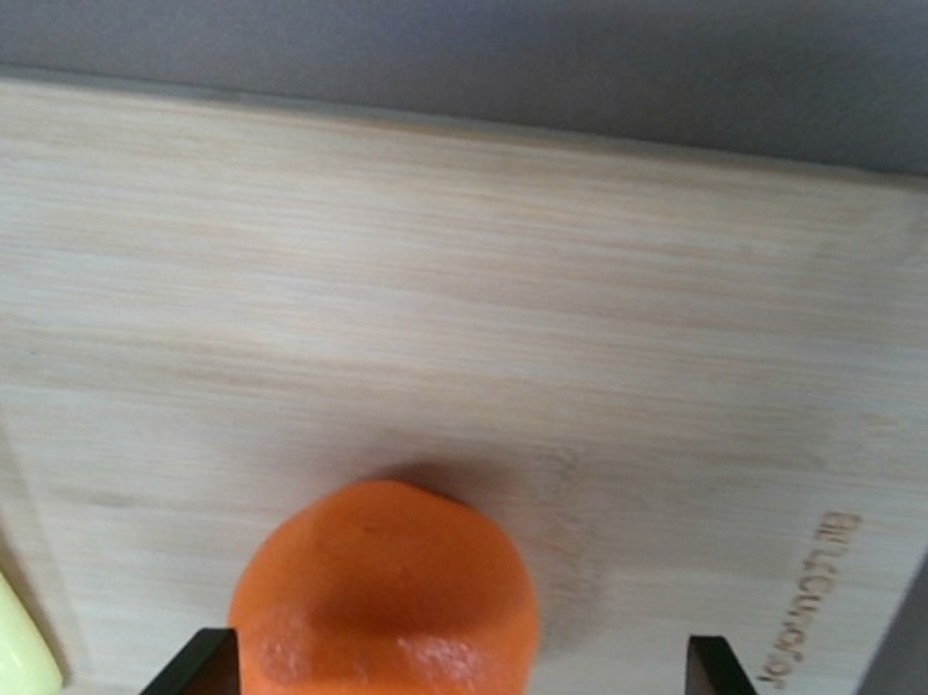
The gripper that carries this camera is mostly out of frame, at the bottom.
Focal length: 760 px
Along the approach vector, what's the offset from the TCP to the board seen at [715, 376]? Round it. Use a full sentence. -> Along the gripper's pointing direction, the board seen at [715, 376] lies ahead of the fingertips by 2 cm.
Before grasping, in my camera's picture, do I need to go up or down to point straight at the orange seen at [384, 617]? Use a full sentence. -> To point straight at the orange seen at [384, 617], the robot's hand shifts in its camera picture up.
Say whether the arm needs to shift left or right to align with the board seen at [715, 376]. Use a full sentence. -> In this image, the board seen at [715, 376] sits on the gripper's right.
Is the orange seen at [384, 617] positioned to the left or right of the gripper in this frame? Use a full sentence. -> Relative to the gripper, the orange seen at [384, 617] is on the left.
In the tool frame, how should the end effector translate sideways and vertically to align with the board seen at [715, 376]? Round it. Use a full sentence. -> It's 6 cm right and 6 cm up in the gripper's frame.
